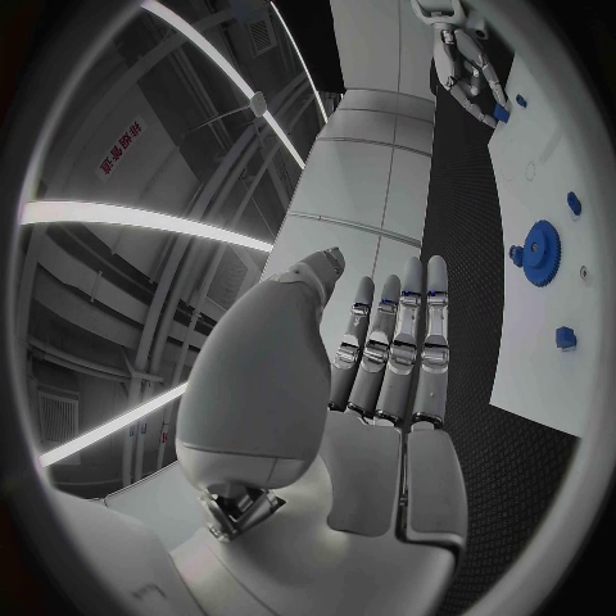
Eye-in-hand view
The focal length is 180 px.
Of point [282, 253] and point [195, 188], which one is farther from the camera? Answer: Point [195, 188].
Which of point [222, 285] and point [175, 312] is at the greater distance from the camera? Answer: Point [222, 285].
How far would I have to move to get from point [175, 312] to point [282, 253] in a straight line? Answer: 1.79 m.
